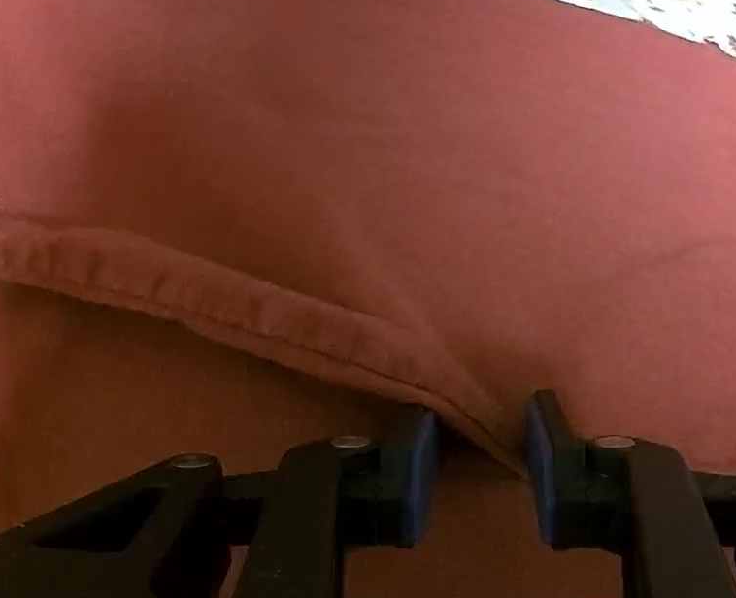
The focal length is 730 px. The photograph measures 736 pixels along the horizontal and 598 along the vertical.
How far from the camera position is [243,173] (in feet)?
0.565

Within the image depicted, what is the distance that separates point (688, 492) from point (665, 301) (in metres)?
0.093

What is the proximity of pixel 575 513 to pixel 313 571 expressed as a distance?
41 millimetres

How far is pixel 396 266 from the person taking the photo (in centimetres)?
16.5

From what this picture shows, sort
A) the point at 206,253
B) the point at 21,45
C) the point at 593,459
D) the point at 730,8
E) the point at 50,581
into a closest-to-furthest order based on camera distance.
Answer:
the point at 50,581 → the point at 593,459 → the point at 206,253 → the point at 21,45 → the point at 730,8

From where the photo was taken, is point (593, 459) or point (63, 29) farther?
point (63, 29)

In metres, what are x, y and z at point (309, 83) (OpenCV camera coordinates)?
(-0.017, -0.058, 0.188)

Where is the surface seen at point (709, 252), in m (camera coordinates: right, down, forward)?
(0.088, -0.011, 0.172)

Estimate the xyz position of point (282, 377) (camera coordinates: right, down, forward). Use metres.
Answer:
(-0.019, 0.017, 0.156)

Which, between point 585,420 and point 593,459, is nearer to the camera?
point 593,459

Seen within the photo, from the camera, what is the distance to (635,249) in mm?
171

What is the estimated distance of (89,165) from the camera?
0.559 feet

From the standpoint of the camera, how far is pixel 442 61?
19.8 cm

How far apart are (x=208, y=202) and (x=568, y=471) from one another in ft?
0.350

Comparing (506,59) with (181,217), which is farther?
(506,59)

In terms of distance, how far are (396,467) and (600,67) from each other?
15.2cm

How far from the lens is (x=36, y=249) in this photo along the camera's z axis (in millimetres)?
158

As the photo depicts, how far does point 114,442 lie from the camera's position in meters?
0.144

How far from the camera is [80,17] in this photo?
191mm

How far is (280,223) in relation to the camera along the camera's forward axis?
16.8cm

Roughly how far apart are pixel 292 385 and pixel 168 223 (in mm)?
48

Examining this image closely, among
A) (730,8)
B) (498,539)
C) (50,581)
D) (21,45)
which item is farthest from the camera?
(730,8)

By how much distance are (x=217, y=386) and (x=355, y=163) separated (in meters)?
0.065
